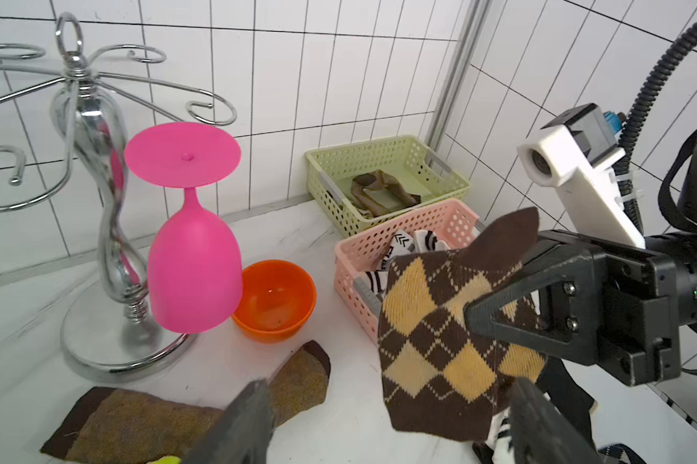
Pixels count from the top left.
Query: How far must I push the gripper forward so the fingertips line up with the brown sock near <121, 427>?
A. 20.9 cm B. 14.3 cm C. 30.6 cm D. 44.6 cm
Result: B
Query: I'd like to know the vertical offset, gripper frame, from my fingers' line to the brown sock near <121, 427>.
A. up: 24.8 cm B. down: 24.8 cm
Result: B
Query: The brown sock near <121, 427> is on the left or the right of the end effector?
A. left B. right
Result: A
